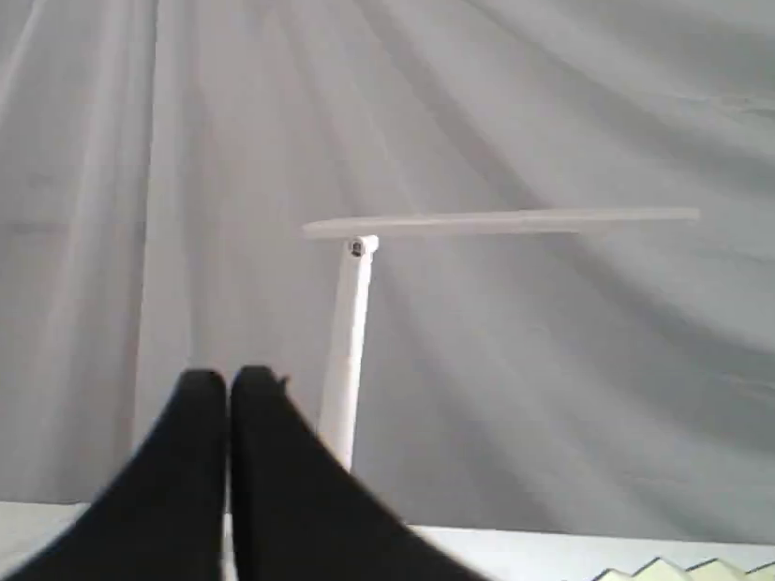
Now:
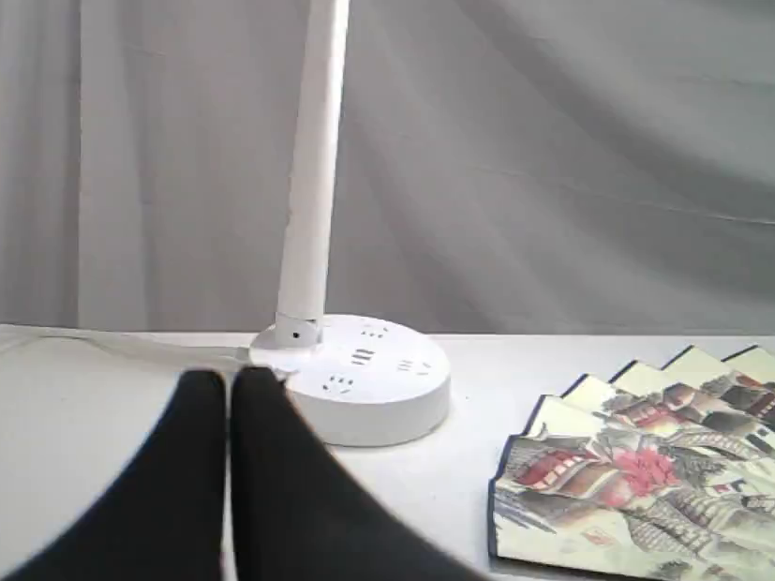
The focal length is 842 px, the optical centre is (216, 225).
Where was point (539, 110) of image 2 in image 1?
[562, 271]
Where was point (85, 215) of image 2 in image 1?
[143, 353]
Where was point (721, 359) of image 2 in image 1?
[684, 569]
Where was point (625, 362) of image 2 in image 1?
[600, 570]
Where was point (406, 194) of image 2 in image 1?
[437, 343]
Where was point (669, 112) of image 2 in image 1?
[685, 280]
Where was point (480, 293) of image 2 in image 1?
[506, 438]
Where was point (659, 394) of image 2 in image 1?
out of view
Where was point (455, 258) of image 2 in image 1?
[483, 404]
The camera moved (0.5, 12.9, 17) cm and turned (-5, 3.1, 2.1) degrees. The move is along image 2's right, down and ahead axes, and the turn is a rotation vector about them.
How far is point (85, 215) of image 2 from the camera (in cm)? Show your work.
Same point in image 1: (143, 353)
Lens distortion: small
Corrected for the turn = (143, 353) rotated by (5, -3.1, -2.1) degrees = (101, 283)
Disparity in y = 283 - 215 = 68 px
Pixels from centre = 283 - 225 = 58 px
Depth = (focal length * move down - pixels from centre * move ahead) / disparity = (842 * 12.9 - 58 * 17) / 68 = (10861.8 - 986) / 68 = 9875.8 / 68 = 145.2 cm
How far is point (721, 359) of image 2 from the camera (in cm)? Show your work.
Same point in image 1: (684, 569)
Lens distortion: small
Corrected for the turn = (684, 569) rotated by (5, -3.1, -2.1) degrees = (624, 463)
Disparity in y = 463 - 359 = 104 px
Pixels from centre = 463 - 225 = 238 px
Depth = (focal length * move down - pixels from centre * move ahead) / disparity = (842 * 12.9 - 238 * 17) / 104 = (10861.8 - 4046) / 104 = 6815.8 / 104 = 65.5 cm
